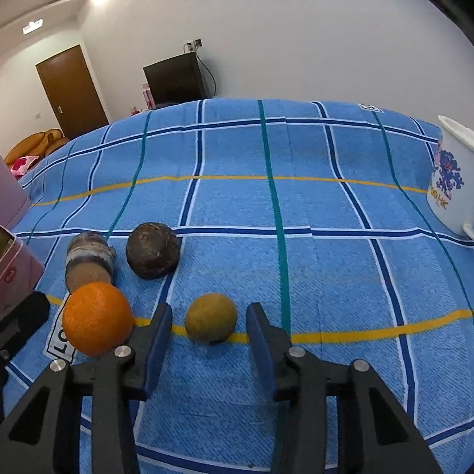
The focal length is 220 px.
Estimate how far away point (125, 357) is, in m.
0.07
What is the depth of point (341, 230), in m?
0.15
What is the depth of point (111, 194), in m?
0.25
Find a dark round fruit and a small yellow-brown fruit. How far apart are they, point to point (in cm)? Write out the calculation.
Dark round fruit: pixel (152, 255), depth ≈ 14.6 cm
Small yellow-brown fruit: pixel (211, 322), depth ≈ 10.7 cm
Offset across the image ≈ 5.0 cm
Depth offset = 14.6 - 10.7 = 3.9 cm
Total distance = √(offset across the image² + depth offset²) = √(5.0² + 3.9²) = 6.3 cm
